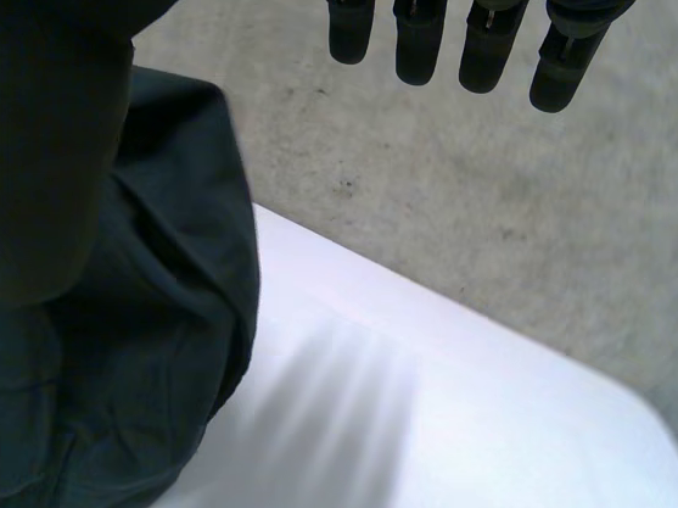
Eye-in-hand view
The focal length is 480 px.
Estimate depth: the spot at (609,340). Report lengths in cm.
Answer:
58.5 centimetres.
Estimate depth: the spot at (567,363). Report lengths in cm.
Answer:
57.7 centimetres.
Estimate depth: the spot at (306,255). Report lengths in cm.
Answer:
55.5 centimetres.
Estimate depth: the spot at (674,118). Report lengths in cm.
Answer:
49.7 centimetres.
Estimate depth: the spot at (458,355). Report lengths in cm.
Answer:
50.1 centimetres.
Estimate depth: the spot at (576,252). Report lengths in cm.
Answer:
56.2 centimetres.
